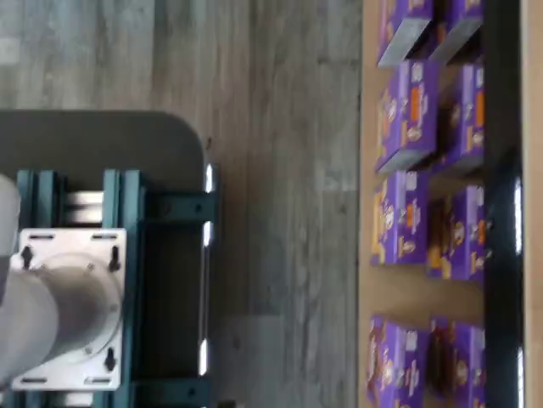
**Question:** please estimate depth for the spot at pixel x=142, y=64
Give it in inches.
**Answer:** 42.0 in

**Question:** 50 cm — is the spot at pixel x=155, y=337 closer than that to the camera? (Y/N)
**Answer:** N

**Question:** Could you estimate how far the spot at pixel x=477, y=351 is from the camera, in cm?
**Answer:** 73.1 cm

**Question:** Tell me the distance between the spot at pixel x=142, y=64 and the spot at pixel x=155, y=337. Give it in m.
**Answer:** 0.625 m

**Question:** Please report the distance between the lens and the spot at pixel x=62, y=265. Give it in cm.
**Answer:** 59.2 cm

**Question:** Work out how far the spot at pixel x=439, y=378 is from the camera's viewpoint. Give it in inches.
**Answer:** 33.6 in

